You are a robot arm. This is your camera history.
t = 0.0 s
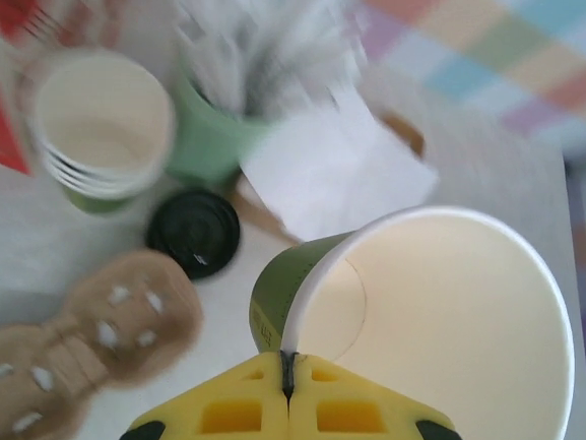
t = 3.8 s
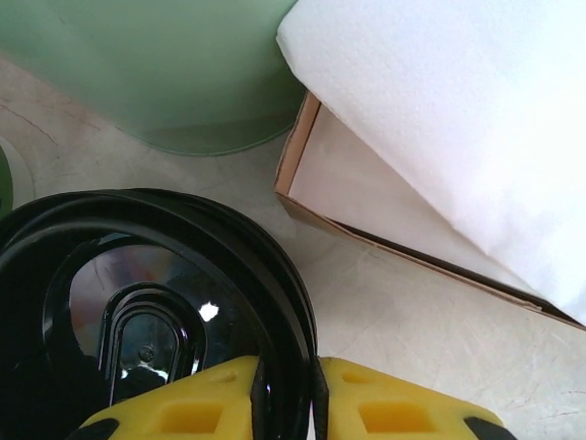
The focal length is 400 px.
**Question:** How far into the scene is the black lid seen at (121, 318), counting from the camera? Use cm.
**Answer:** About 10.4 centimeters.

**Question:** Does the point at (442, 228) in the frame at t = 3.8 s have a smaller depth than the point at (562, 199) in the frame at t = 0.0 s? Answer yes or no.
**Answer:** Yes.

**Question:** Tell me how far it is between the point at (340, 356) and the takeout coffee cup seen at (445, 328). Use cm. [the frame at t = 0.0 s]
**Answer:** About 6.3 centimeters.

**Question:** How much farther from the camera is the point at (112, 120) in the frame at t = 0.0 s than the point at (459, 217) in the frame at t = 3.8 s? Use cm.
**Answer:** 16.9 centimeters.

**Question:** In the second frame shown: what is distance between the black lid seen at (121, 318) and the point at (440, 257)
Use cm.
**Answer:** About 8.4 centimeters.

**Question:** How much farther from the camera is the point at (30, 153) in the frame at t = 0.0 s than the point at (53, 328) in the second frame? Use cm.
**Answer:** 23.0 centimeters.

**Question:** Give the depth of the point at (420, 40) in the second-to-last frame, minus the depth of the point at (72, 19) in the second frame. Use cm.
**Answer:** 51.6 centimeters.

